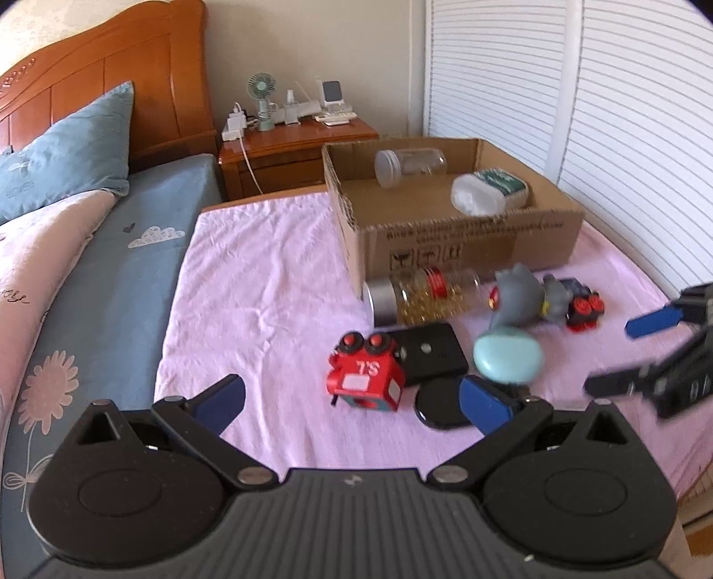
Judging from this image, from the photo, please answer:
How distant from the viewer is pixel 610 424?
0.068m

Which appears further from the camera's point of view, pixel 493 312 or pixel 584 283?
pixel 584 283

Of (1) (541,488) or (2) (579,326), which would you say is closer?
(1) (541,488)

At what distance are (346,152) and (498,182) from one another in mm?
211

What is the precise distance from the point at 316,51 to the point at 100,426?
1333 mm

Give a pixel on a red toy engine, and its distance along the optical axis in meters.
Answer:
[365, 373], 0.209 meters

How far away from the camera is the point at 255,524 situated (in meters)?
0.045

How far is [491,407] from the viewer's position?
0.106 meters

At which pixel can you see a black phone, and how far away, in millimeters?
(430,354), 246 millimeters

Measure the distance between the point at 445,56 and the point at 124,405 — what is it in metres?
1.333

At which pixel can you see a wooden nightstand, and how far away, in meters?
(295, 147), 0.862 meters

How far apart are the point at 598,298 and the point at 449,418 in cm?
19.0

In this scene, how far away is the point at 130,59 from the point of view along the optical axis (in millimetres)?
688

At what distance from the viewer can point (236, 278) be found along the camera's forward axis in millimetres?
336

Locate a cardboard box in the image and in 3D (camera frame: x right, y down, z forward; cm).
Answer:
(473, 242), at (10.4, -4.9, 27.4)

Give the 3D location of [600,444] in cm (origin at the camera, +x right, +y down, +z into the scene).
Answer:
(5.9, 3.5, 5.8)

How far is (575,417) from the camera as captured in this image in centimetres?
7.6

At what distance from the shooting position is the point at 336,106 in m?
0.983

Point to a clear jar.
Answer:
[409,166]

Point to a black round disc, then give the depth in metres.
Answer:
[438, 405], 0.212 metres

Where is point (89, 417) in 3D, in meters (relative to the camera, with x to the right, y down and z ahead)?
(-0.074, 0.033, 0.067)

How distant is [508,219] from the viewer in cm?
26.4

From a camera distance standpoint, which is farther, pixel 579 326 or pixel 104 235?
pixel 104 235
